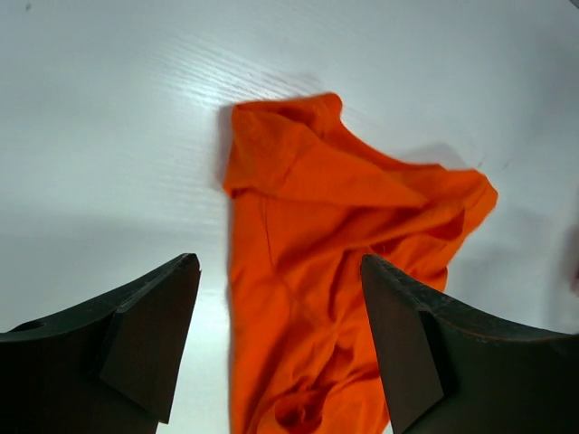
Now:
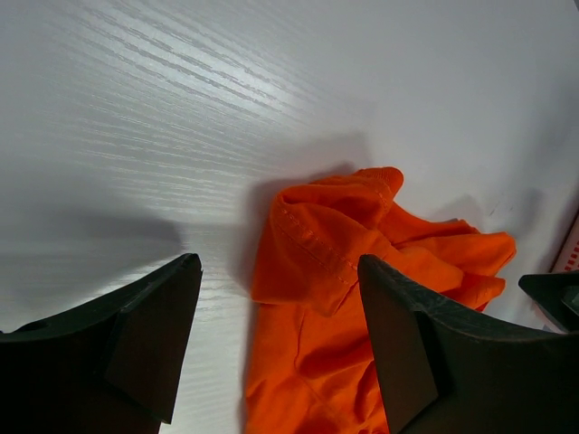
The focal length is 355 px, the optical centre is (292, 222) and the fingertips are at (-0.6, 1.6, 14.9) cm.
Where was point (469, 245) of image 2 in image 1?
[437, 179]
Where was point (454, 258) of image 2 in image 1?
[420, 188]
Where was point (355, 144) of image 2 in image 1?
[307, 83]
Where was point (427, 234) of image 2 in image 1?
[394, 168]
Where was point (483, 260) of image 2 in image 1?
[454, 195]
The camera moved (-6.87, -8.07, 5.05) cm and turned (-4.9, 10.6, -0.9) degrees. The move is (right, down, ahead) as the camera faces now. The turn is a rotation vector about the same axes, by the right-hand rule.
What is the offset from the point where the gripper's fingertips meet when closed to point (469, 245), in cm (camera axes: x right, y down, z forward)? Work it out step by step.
In image 1: (437, 179)
Lens distortion: small
With the camera's turn undone = (437, 179) rotated by (4.9, -10.6, 0.9) degrees = (367, 153)
Parallax in x = 367 - 469 = -102 px
Pixels from centre = 367 - 292 = 75 px
Depth = (focal length * move right - pixels from centre * move ahead) / parallax = (355 * (-6.87) - 75 * 5.05) / (-102) = (-2438.85 - 378.75) / (-102) = -2817.6 / (-102) = 27.6 cm
Right of the camera ≈ 14.0 cm
Down from the camera ≈ 1.8 cm
Offset = (right, down, depth) - fingertips = (14.0, 1.8, 27.6) - (-0.6, 1.6, 14.9) = (14.6, 0.2, 12.7) cm
Would closing now pinch that exact spot? no
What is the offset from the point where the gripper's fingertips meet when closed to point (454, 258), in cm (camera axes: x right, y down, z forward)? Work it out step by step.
In image 1: (420, 188)
Lens distortion: small
With the camera's turn undone = (420, 188) rotated by (4.9, -10.6, 0.9) degrees = (351, 161)
Parallax in x = 351 - 454 = -103 px
Pixels from centre = 351 - 292 = 59 px
Depth = (focal length * move right - pixels from centre * move ahead) / parallax = (355 * (-6.87) - 59 * 5.05) / (-103) = (-2438.85 - 297.95) / (-103) = -2736.8 / (-103) = 26.6 cm
Right of the camera ≈ 12.3 cm
Down from the camera ≈ 2.7 cm
Offset = (right, down, depth) - fingertips = (12.3, 2.7, 26.6) - (-0.6, 1.6, 14.9) = (12.9, 1.1, 11.7) cm
Would closing now pinch that exact spot? no
